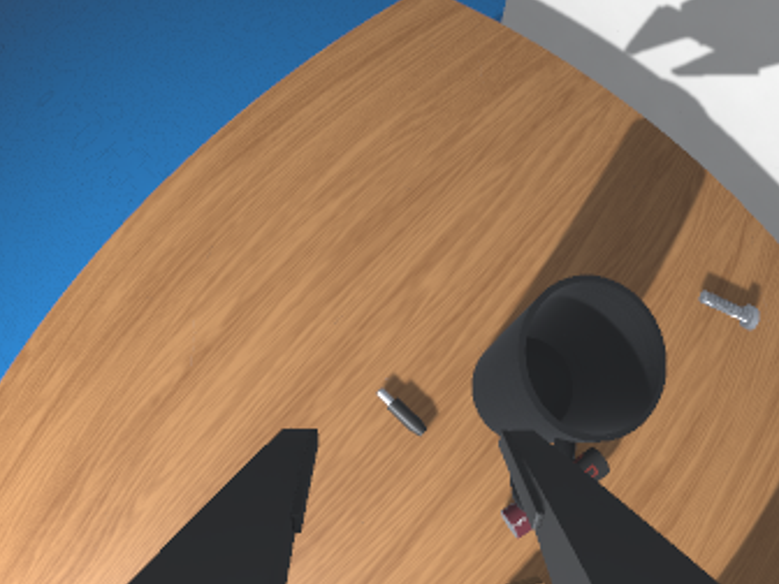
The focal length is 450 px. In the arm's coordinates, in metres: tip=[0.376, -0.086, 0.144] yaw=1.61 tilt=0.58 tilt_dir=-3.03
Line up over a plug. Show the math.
Plug: pixel (402, 413)
Where the gripper would land: (401, 437)
Offset right in the image ~ 0.000 m
Offset up in the image ~ 0.014 m
Image right, in the arm's axes = (cos(yaw), sin(yaw)) = (cos(1.61), sin(1.61)) = (-0.039, 0.999)
Image up, in the arm's axes = (-sin(yaw), cos(yaw)) = (-0.999, -0.039)
Move = offset right * image right + offset up * image up = 0.000 * (-0.039, 0.999) + 0.014 * (-0.999, -0.039) = (-0.014, -0.001) m
Target = tip + move = (0.376, -0.086) + (-0.014, -0.001) = (0.362, -0.087) m
Distance to move = sqrt((-0.014)**2 + (-0.001)**2) = 0.014 m
Lined up before the move (within 0.02 m)? 0.014 < 0.02, so yes
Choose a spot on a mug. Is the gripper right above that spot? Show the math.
Mug: pixel (573, 367)
Where the gripper would land: (401, 437)
Offset right in the image ~ 0.108 m
Offset up in the image ~ 0.042 m
Image right, in the arm's axes = (cos(yaw), sin(yaw)) = (cos(1.61), sin(1.61)) = (-0.039, 0.999)
Image up, in the arm's axes = (-sin(yaw), cos(yaw)) = (-0.999, -0.039)
Move = offset right * image right + offset up * image up = 0.108 * (-0.039, 0.999) + 0.042 * (-0.999, -0.039) = (-0.046, 0.106) m
Target = tip + move = (0.376, -0.086) + (-0.046, 0.106) = (0.330, 0.020) m
Distance to move = sqrt((-0.046)**2 + 0.106**2) = 0.116 m
Lined up (within 0.02 m)? 0.116 >= 0.02, so no
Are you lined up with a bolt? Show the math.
Bolt: pixel (733, 311)
Where the gripper would land: (401, 437)
Offset right in the image ~ 0.254 m
Offset up in the image ~ 0.081 m
Image right, in the arm's axes = (cos(yaw), sin(yaw)) = (cos(1.61), sin(1.61)) = (-0.039, 0.999)
Image up, in the arm's axes = (-sin(yaw), cos(yaw)) = (-0.999, -0.039)
Move = offset right * image right + offset up * image up = 0.254 * (-0.039, 0.999) + 0.081 * (-0.999, -0.039) = (-0.091, 0.251) m
Target = tip + move = (0.376, -0.086) + (-0.091, 0.251) = (0.285, 0.165) m
Distance to move = sqrt((-0.091)**2 + 0.251**2) = 0.267 m
Lined up (within 0.02 m)? 0.267 >= 0.02, so no
